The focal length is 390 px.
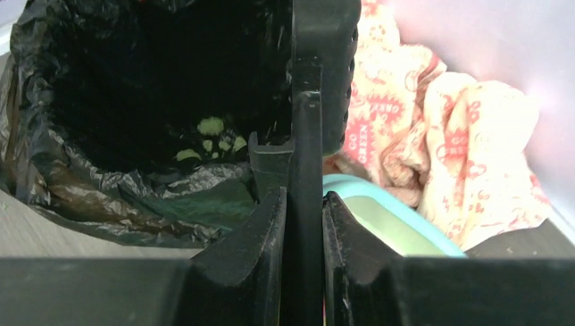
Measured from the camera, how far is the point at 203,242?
1.130 feet

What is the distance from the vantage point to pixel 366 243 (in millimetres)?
90

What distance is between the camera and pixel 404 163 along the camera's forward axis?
0.489m

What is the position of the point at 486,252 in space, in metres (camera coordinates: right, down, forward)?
(0.279, 0.125, 0.528)

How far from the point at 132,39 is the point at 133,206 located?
172 millimetres

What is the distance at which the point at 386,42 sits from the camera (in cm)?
59.1

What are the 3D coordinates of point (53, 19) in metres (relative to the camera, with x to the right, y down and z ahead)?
(-0.187, -0.115, 0.313)

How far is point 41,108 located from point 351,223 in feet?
0.912

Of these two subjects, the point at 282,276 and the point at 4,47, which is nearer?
the point at 282,276

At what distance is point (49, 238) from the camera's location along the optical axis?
513 mm

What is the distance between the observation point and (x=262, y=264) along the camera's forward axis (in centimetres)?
7.9

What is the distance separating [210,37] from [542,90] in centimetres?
40.6

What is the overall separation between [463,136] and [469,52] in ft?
0.441

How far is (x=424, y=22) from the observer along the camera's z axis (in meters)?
0.551

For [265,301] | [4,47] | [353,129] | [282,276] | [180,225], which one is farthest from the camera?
[4,47]

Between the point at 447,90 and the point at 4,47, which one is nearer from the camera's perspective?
the point at 447,90

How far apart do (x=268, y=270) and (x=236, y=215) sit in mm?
230

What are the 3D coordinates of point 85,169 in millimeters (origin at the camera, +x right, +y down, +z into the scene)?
(-139, 4, 274)

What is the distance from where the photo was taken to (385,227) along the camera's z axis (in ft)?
1.596

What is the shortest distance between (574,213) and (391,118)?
0.306 m

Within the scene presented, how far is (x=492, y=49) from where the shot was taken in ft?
1.587

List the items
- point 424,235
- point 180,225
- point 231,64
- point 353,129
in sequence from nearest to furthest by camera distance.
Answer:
point 180,225 → point 424,235 → point 231,64 → point 353,129

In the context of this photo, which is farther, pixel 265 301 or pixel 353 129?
pixel 353 129
